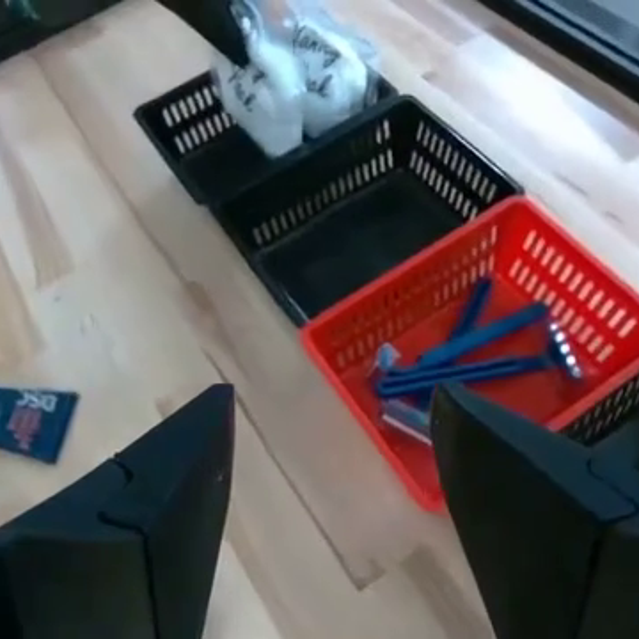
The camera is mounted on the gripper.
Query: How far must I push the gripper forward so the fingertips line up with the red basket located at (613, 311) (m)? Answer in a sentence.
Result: In the pointing direction, the distance still to close between the jaws and the red basket located at (613, 311) is 0.190 m.
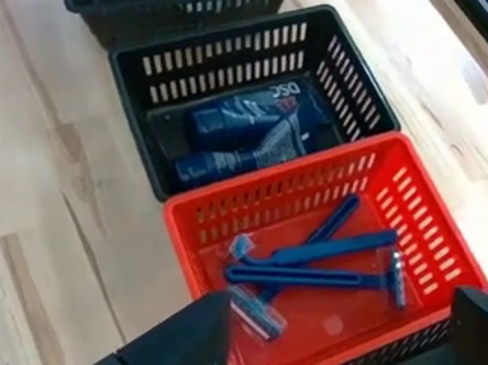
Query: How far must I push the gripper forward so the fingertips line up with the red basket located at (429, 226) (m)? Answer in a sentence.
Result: In the pointing direction, the distance still to close between the jaws and the red basket located at (429, 226) is 0.186 m.
